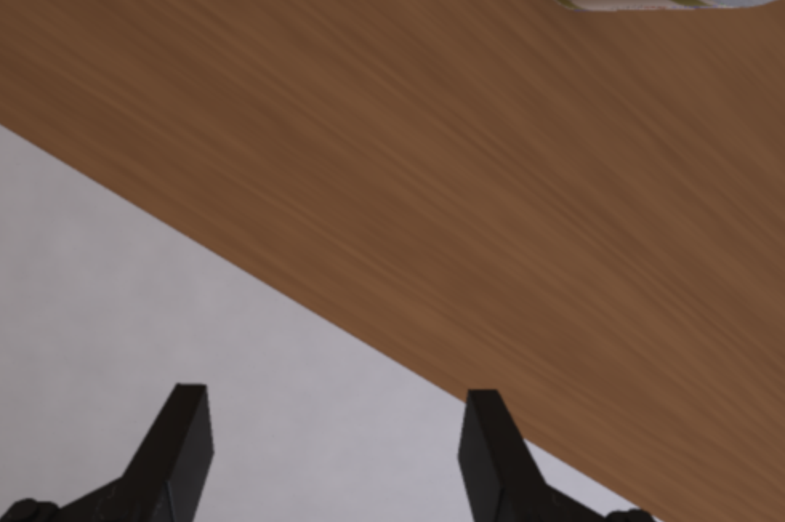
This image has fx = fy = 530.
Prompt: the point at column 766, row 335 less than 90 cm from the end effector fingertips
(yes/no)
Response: Yes

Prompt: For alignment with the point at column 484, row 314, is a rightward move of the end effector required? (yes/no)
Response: Yes

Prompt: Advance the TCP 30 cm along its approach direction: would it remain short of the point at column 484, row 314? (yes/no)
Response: No

